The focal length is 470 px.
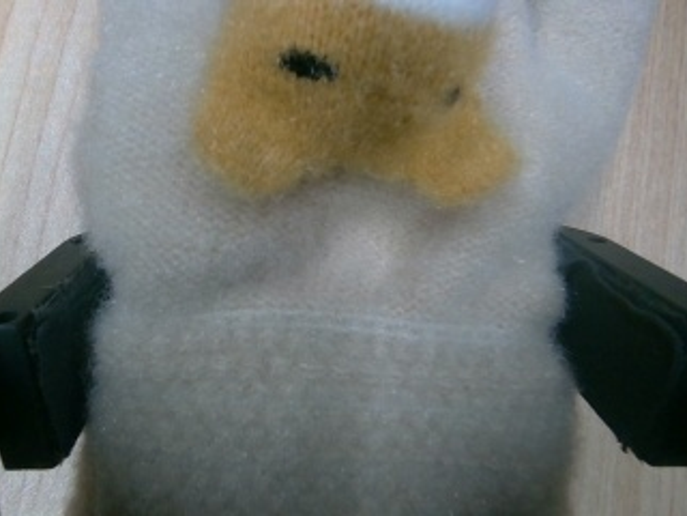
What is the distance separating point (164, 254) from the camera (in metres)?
0.060

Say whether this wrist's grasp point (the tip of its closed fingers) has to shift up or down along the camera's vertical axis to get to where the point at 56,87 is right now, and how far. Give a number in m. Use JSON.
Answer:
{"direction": "up", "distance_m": 0.035}

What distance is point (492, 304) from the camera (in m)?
0.070

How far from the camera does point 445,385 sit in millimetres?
64

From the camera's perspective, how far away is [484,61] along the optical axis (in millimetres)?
68

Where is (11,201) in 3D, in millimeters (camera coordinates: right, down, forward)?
(-74, -13, 96)

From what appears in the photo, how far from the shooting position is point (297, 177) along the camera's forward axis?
2.49 inches

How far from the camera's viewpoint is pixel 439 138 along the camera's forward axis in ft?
0.218

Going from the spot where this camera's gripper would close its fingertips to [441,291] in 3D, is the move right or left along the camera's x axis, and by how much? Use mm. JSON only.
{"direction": "right", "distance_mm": 19}

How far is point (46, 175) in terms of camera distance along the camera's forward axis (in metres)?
0.098

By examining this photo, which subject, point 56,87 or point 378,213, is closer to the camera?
point 378,213

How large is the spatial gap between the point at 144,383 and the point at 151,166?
2.9 centimetres

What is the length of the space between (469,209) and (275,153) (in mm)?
28

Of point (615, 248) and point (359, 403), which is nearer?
point (359, 403)

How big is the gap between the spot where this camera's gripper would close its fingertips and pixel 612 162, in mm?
69

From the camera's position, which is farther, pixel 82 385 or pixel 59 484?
pixel 59 484

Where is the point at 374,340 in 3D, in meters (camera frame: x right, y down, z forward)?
(0.004, 0.011, 0.063)

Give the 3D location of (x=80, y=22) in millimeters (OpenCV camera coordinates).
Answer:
(-62, -56, 104)

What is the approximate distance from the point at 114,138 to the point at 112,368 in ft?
0.104

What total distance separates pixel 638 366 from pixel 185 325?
6.2 cm

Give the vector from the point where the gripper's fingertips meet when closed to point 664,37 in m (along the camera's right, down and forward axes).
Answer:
(0.081, -0.047, 0.009)

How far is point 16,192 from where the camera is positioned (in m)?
0.097

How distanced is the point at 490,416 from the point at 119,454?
0.050m

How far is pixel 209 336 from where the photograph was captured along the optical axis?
2.36 inches

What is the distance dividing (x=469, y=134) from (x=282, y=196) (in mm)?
28
